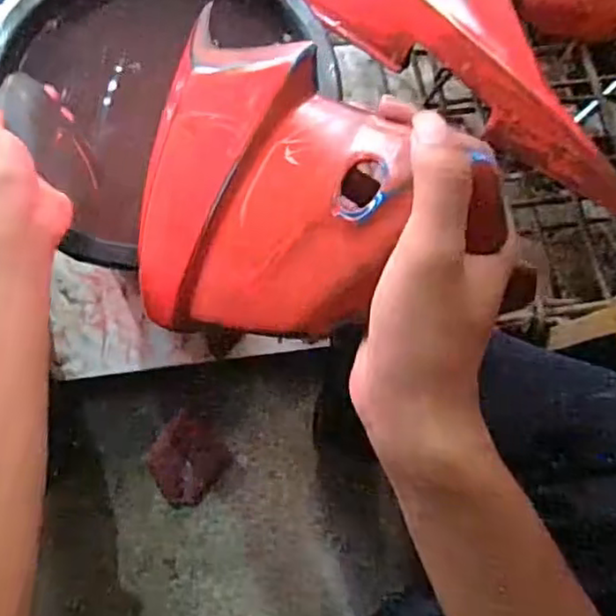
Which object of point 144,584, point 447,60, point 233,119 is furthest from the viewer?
point 144,584

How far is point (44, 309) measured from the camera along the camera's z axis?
0.413 meters

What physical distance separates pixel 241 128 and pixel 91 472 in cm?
54.1

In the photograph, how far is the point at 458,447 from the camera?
0.276 m

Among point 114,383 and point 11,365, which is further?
point 114,383

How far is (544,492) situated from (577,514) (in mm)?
22

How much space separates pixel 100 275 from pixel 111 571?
0.335 metres

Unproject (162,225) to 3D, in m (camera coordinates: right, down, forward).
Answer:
(-0.099, -0.056, 0.428)

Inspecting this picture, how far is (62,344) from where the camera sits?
74.9 cm

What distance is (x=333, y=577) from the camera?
0.787 meters

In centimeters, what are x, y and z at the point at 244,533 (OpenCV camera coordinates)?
(-7.8, 25.6, 78.4)

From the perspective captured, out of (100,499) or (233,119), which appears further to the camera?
(100,499)

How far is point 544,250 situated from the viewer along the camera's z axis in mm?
846

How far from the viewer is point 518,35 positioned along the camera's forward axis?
586mm

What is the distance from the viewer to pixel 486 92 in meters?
0.603

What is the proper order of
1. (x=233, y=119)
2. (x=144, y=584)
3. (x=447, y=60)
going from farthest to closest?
1. (x=144, y=584)
2. (x=447, y=60)
3. (x=233, y=119)

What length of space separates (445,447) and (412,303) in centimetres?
5.7

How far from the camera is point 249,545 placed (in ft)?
2.573

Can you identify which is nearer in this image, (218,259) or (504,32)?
(218,259)

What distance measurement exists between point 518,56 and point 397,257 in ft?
1.328

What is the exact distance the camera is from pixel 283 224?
335 millimetres

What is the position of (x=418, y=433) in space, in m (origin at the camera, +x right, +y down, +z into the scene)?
(0.041, 0.048, 0.275)

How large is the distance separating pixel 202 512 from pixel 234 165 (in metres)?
0.529
